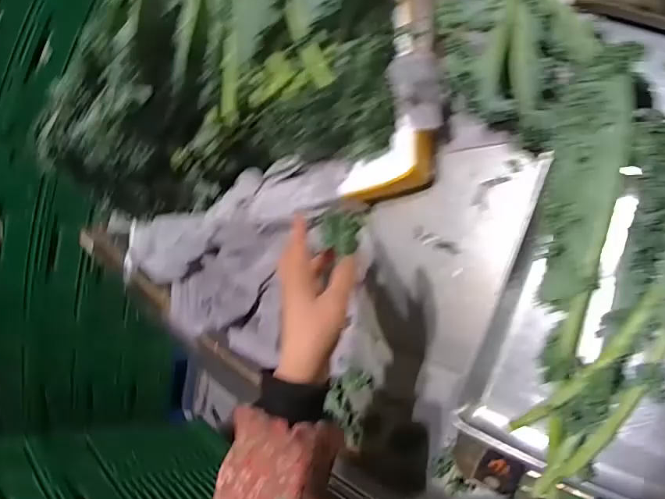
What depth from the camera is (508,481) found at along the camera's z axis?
40.5 centimetres

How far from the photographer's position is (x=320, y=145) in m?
0.527

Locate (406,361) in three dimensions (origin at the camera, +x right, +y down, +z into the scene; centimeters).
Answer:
(8.1, 12.8, 53.7)

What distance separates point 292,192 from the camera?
1.917 feet

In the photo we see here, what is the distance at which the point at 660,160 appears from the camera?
0.258 m

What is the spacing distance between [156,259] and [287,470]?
51.1cm

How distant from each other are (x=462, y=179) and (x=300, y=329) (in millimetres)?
248

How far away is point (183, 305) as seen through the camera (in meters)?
0.795

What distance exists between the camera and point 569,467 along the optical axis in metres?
0.292

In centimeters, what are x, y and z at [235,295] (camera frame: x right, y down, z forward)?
(-14.0, 6.7, 67.8)

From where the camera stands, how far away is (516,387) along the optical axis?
35.1cm

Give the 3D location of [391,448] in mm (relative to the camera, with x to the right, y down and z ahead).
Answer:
(59, 239, 539)

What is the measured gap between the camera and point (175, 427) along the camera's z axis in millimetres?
1968

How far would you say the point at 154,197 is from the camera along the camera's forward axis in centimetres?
70.8

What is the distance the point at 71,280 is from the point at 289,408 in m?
1.367
